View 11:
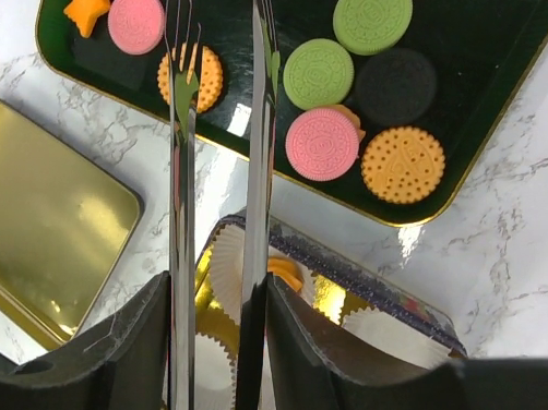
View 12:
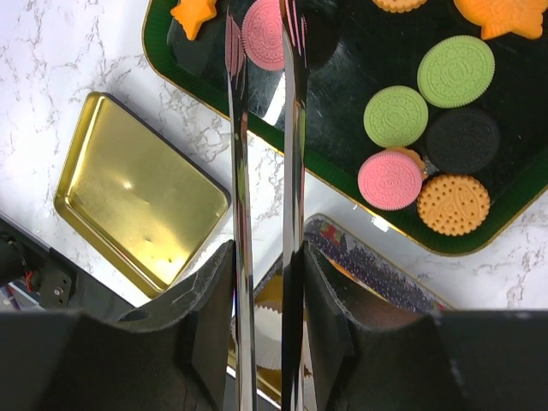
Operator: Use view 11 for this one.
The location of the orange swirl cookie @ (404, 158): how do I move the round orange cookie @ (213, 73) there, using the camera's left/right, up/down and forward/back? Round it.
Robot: right 12 cm, down 6 cm, back 3 cm
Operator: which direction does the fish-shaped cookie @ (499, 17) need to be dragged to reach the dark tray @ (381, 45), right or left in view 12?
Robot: left
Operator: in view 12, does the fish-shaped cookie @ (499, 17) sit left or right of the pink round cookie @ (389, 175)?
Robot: right
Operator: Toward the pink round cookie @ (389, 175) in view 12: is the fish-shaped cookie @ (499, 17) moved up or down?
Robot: down
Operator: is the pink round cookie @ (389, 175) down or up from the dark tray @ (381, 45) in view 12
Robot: down
